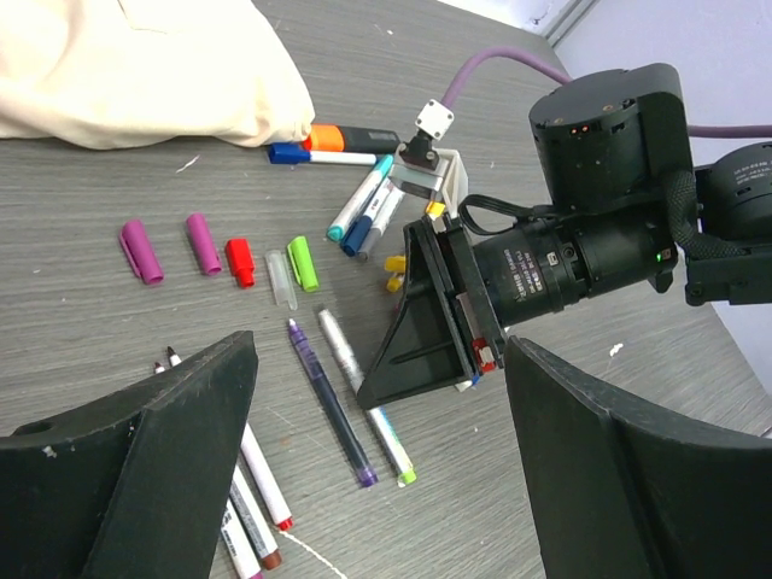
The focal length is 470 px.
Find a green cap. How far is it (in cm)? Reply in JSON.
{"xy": [298, 250], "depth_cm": 34.6}
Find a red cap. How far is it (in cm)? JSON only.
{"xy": [237, 247], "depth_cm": 31.9}
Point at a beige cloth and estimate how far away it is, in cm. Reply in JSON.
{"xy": [100, 72], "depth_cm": 30.0}
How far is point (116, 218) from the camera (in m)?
0.299
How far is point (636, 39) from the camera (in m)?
0.759
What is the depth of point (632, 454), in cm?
7.3
